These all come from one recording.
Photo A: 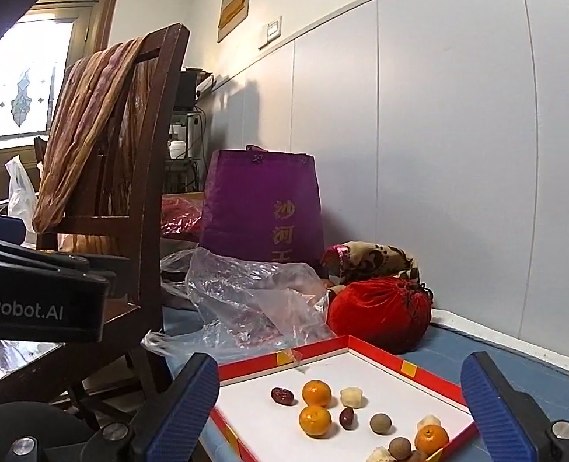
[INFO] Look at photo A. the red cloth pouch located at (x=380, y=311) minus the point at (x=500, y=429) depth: 0.471 m
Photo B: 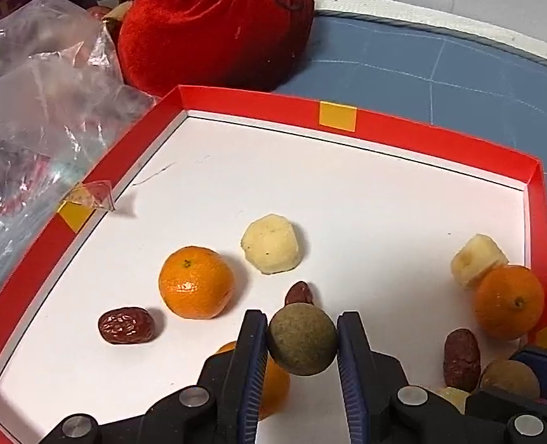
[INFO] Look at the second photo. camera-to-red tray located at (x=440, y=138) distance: 0.228 m
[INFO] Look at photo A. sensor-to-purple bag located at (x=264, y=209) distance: 0.700 m
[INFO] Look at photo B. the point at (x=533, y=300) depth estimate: 0.143 m
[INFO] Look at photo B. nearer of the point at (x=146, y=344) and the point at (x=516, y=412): the point at (x=516, y=412)
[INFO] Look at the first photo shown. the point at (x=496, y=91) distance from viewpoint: 0.537 m
